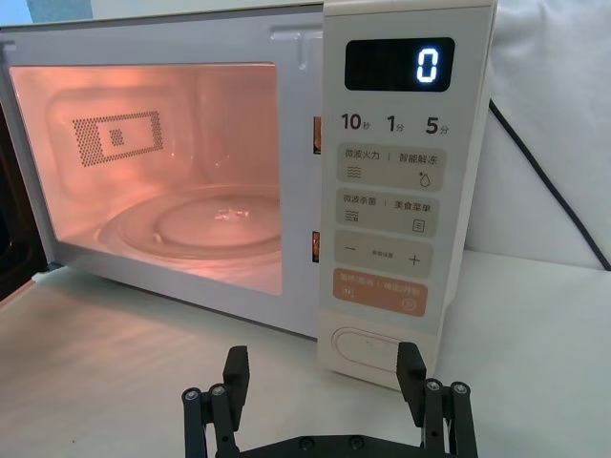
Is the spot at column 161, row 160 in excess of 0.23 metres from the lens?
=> yes
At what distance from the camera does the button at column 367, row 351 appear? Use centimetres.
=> approx. 25.2 centimetres
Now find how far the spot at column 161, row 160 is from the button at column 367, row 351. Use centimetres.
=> approx. 39.7 centimetres
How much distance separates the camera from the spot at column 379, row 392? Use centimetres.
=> approx. 27.2 centimetres
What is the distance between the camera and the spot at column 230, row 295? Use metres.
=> approx. 0.314 metres
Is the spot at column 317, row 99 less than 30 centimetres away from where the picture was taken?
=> yes
